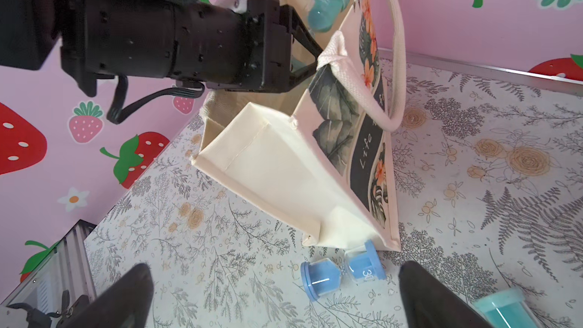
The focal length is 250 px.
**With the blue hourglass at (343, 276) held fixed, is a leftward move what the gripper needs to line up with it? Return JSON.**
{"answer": false}

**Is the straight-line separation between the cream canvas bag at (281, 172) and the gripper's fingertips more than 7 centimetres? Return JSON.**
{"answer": true}

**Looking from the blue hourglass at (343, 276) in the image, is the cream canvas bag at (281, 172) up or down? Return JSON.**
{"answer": "up"}

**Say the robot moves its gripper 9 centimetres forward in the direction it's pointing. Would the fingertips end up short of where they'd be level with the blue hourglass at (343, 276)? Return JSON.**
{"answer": true}

